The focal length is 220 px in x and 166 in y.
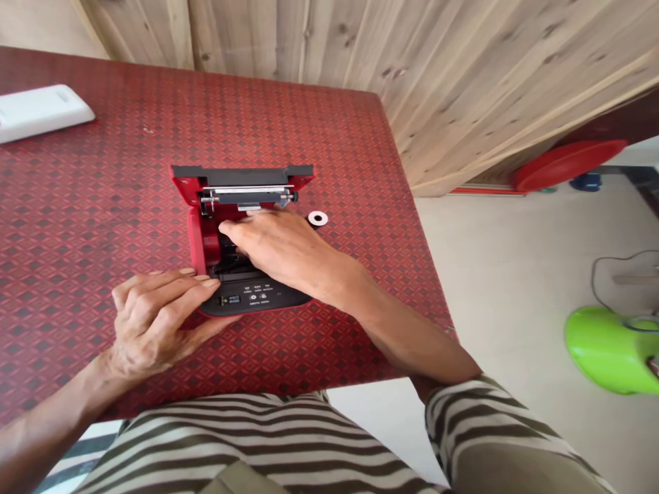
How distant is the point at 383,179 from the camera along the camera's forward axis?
1.515 ft

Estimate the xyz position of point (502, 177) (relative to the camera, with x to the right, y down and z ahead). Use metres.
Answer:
(1.141, -0.640, 1.934)

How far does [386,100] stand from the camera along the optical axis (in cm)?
71.5

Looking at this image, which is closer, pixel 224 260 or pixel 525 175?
pixel 224 260

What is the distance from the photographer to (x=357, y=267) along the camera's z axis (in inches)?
7.68

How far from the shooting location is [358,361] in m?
0.338

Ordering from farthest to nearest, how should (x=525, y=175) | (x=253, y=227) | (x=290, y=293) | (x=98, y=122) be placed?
(x=525, y=175) → (x=98, y=122) → (x=290, y=293) → (x=253, y=227)

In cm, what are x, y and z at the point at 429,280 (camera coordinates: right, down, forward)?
(15.8, 7.5, 43.6)

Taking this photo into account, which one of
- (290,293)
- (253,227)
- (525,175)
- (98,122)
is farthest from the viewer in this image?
(525,175)

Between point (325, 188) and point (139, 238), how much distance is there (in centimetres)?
31.6

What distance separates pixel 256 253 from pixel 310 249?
46 mm

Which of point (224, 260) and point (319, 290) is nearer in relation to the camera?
point (319, 290)

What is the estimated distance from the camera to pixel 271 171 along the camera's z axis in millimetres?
181

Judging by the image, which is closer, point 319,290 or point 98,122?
point 319,290

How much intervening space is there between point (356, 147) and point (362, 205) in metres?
0.162

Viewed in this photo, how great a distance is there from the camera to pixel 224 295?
0.189 metres

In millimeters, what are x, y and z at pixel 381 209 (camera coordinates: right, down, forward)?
(87, -90, 438)

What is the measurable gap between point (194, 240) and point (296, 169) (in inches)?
5.33

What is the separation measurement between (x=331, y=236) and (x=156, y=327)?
29.3cm

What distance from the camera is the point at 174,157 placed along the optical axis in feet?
0.964

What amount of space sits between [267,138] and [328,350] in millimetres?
466

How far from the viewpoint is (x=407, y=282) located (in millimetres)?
416

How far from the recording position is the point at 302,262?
0.176 meters
